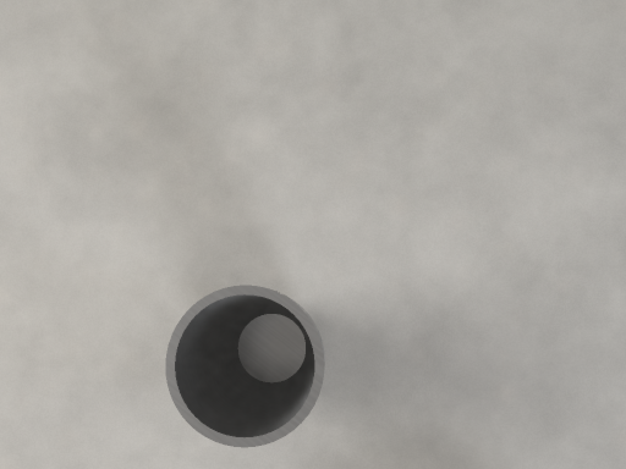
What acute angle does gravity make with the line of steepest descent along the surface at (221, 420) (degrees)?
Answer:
2 deg
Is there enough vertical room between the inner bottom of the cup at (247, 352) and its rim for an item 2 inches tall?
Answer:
yes
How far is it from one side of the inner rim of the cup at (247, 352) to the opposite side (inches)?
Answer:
2 inches
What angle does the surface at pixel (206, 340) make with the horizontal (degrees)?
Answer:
85 deg
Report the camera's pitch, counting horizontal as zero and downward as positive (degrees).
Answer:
83 deg
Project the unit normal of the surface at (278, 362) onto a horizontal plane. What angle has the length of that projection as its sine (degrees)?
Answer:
0 deg
